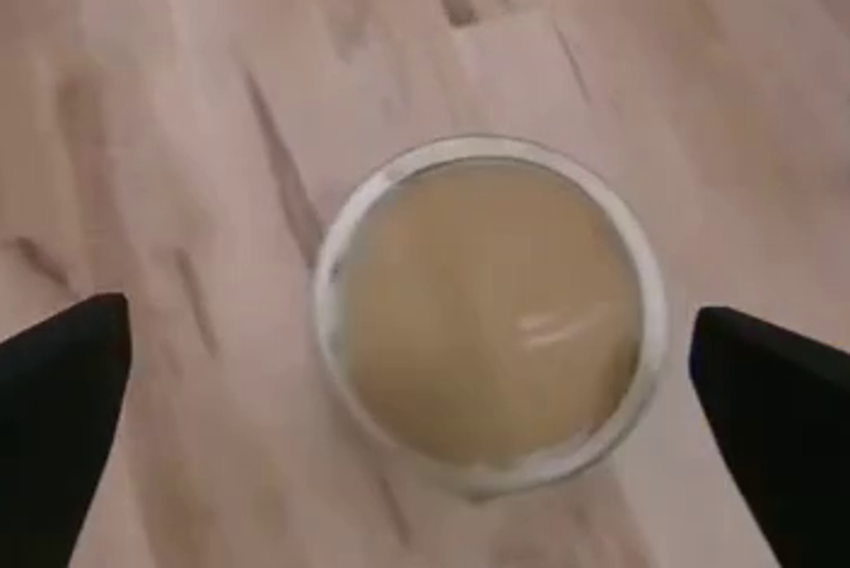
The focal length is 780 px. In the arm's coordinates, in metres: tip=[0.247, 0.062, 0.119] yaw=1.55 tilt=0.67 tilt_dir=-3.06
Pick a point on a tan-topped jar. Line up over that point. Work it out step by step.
Tan-topped jar: at (491, 305)
Going straight down, the gripper lands at: (414, 349)
Offset right in the image ≈ 0.013 m
Offset up in the image ≈ 0.007 m
Image right, in the arm's axes = (cos(yaw), sin(yaw)) = (cos(1.55), sin(1.55)) = (0.021, 1.000)
Image up, in the arm's axes = (-sin(yaw), cos(yaw)) = (-1.000, 0.021)
Move = offset right × image right + offset up × image up = 0.013 × (0.021, 1.000) + 0.007 × (-1.000, 0.021) = (-0.007, 0.013) m
Target = tip + move = (0.247, 0.062) + (-0.007, 0.013) = (0.240, 0.075) m
Length of the move = √((-0.007)² + 0.013²) = 0.015 m
Already lined up (within 0.02 m)? 0.015 < 0.02, so yes
